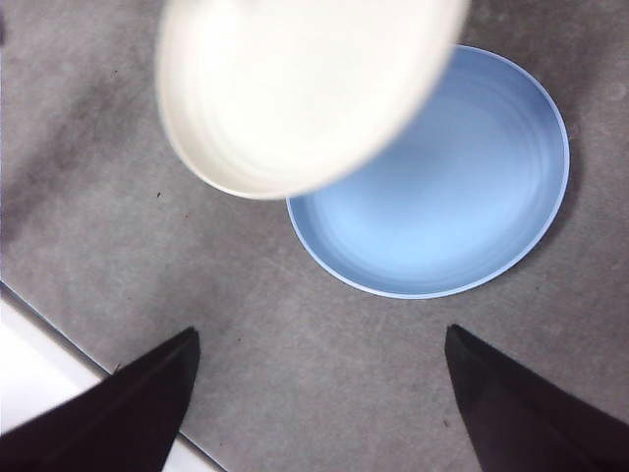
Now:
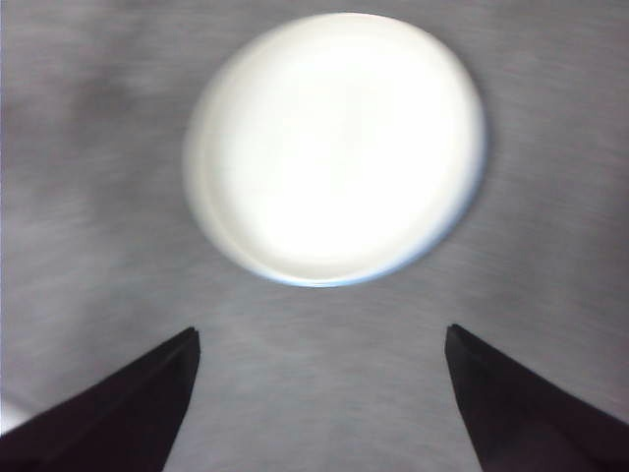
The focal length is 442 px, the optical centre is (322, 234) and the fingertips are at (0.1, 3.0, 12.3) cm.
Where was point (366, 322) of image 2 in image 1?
[428, 339]
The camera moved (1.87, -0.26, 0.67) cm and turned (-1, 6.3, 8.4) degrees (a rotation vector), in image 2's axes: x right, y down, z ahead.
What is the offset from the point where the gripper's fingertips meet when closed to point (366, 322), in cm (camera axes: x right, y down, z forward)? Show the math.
Same point in image 1: (428, 339)
Lens distortion: small
Corrected for the turn = (428, 339) rotated by (1, -6.3, -8.4) degrees = (391, 316)
Shift in x = 391 - 366 = 25 px
Pixels from centre = 391 - 322 = 69 px
Depth = (focal length × move right - pixels from centre × move ahead) / shift = (442 × 1.87 - 69 × 0.67) / 25 = (826.54 - 46.23) / 25 = 780.31 / 25 = 31.2 cm
Right of the camera = (x - centre x) × depth / focal length = (366 - 322) × 31.2 / 442 = 3.1 cm
Down from the camera = (y - centre y) × depth / focal length = (322 - 234) × 31.2 / 442 = 6.2 cm
Offset = (right, down, depth) - fingertips = (3.1, 6.2, 31.2) - (0.1, 3.0, 12.3) = (3.0, 3.2, 18.9) cm
Would the fingertips close on that exact spot? no
